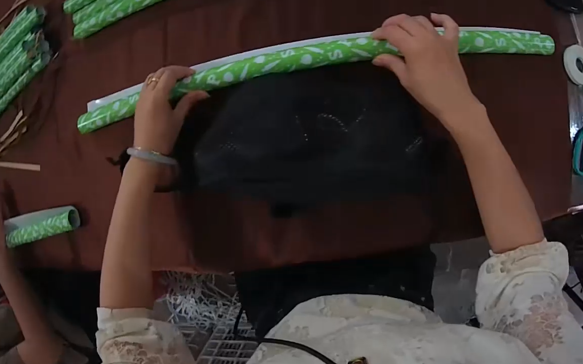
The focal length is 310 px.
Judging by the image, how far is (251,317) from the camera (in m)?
0.518

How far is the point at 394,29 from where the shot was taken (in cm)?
28.6

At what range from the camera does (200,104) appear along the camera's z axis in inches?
14.60

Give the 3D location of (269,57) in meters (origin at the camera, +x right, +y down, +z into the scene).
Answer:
(-0.029, -0.146, 0.346)

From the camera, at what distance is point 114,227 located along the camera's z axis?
321 mm

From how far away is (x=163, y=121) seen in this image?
34.8cm

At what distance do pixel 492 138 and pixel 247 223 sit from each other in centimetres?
30.2

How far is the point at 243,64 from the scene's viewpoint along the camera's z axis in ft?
1.150

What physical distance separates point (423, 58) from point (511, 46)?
164 millimetres

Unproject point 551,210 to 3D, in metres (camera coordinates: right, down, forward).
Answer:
(0.392, 0.040, 0.348)

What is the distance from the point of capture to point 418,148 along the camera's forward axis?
1.115 feet

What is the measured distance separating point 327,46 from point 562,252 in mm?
373

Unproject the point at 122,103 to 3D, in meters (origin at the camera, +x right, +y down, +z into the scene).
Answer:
(-0.237, -0.109, 0.378)

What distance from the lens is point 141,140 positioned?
338 mm

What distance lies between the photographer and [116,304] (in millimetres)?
292
